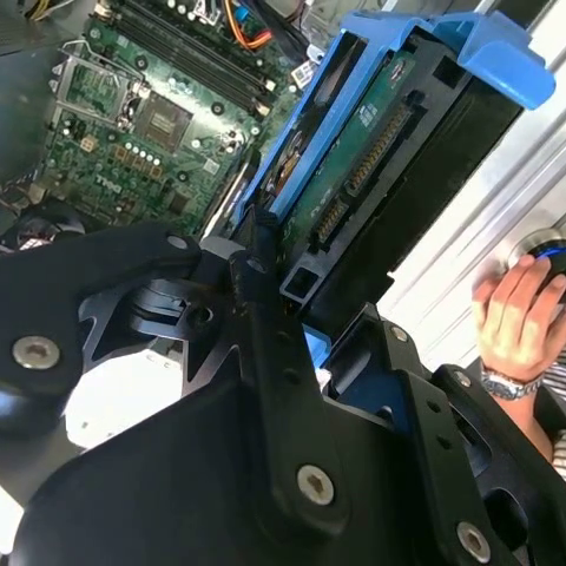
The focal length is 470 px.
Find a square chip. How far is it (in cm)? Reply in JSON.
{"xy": [162, 123], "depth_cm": 42.9}
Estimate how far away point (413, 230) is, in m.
0.125
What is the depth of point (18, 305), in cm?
7.5
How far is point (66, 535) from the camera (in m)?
0.053
